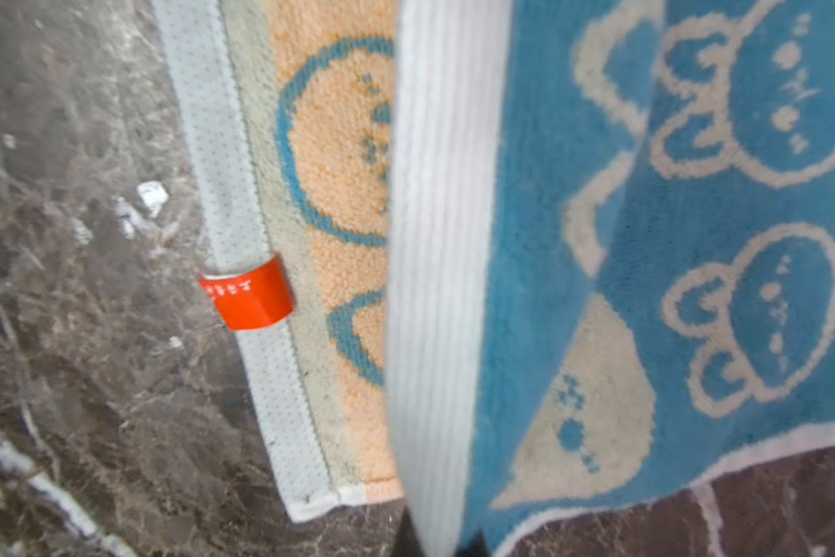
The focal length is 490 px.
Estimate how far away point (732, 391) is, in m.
0.146
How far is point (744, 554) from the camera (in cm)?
18.2
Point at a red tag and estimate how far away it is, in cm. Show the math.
Position in the image: (247, 301)
Edges: (215, 307), (289, 286)
Size in pixels = √((289 − 215)² + (307 − 286)²) = 77 px
Actual size ≈ 2.0 cm
Distance from the camera = focal length × actual size ÷ size in pixels = 490 × 2.0 ÷ 77 = 12.7 cm
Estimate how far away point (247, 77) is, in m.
0.121
